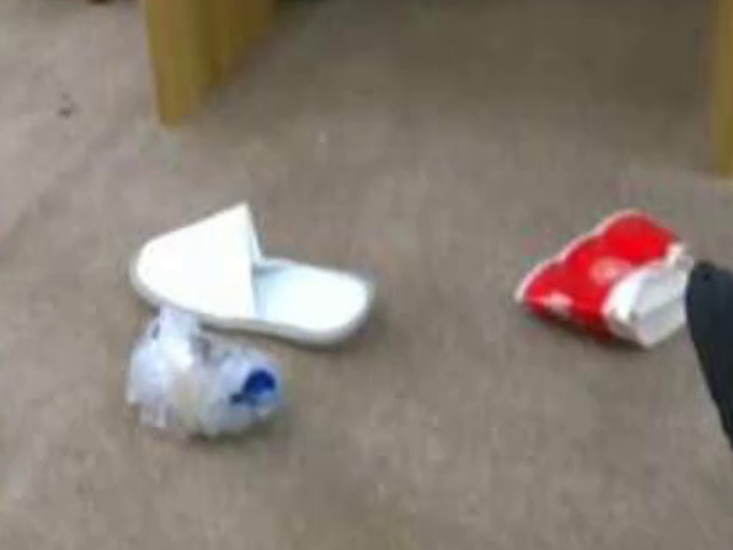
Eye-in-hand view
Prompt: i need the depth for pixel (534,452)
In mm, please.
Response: 707 mm

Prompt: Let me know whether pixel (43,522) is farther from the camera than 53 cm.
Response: yes

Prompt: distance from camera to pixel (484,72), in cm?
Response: 121.0 cm

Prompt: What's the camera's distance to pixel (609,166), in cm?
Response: 101.2 cm

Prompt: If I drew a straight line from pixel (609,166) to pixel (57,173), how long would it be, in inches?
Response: 26.7 in

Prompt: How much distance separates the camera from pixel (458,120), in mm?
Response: 1114 mm

